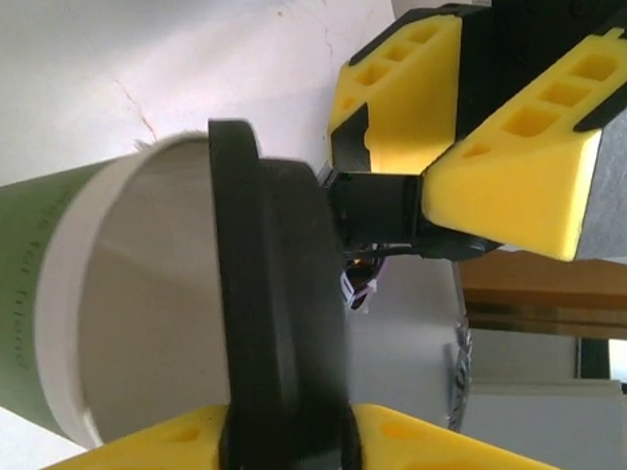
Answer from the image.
[INFO] camera distance difference point (608, 64) vs point (78, 403): 4 cm
[INFO] camera distance difference point (440, 34) vs point (606, 160): 5 cm
[INFO] camera distance difference point (406, 388) vs point (409, 453): 58 cm
[INFO] estimated depth of point (173, 71): 28 cm
[INFO] d(point (406, 388), point (78, 403)): 59 cm
